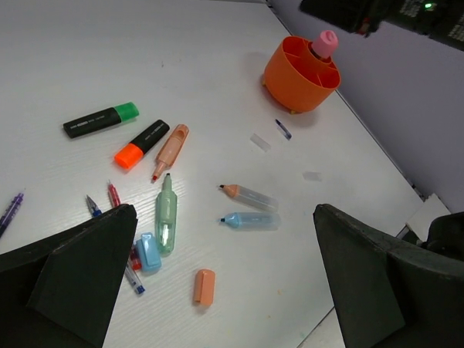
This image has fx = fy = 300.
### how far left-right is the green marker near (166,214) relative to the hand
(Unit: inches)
left 3.3

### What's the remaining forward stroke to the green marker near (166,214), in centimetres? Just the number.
12.9

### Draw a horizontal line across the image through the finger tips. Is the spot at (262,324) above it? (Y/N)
N.

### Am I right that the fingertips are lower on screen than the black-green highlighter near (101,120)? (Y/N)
Y.

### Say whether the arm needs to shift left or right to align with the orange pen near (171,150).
left

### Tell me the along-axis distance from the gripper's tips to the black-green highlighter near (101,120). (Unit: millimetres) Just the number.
240

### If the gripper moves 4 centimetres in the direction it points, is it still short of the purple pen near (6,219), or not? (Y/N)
Y.

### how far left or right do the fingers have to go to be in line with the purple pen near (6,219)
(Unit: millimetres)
left 236

